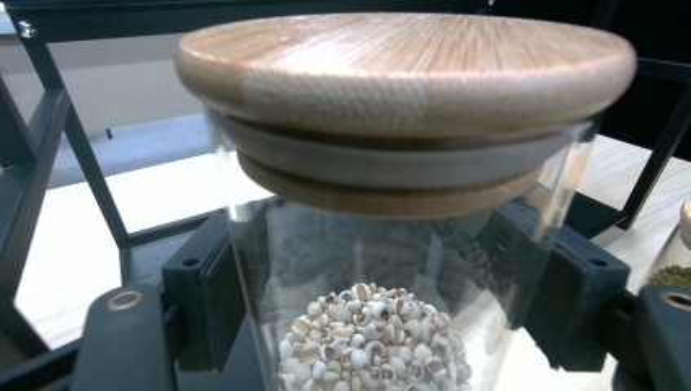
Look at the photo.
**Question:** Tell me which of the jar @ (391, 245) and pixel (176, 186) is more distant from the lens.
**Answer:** pixel (176, 186)

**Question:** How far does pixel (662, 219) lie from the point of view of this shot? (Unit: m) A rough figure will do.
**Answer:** 0.34 metres

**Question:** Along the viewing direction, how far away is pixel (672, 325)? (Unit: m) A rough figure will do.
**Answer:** 0.06 metres

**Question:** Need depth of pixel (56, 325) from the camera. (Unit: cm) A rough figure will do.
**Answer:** 24 centimetres

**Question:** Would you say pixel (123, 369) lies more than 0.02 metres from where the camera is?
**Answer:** yep

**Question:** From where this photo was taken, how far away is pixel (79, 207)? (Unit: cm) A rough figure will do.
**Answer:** 37 centimetres

